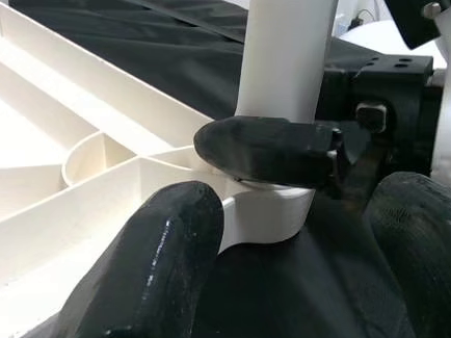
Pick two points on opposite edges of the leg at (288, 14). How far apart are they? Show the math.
True size ~ 3.2 cm
Edge pixels: (250, 10), (332, 20)
Size in the image = sqrt((332 - 250)**2 + (20 - 10)**2) = 83 px
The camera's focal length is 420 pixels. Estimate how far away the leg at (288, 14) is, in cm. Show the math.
Depth = focal length * true size / size in the image = 420 * 3.2 / 83 = 16.2 cm
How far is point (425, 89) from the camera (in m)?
0.151
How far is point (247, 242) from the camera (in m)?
0.196
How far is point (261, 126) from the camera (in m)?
0.144
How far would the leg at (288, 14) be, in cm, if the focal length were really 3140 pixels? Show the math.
Depth = focal length * true size / size in the image = 3140 * 3.2 / 83 = 121.1 cm
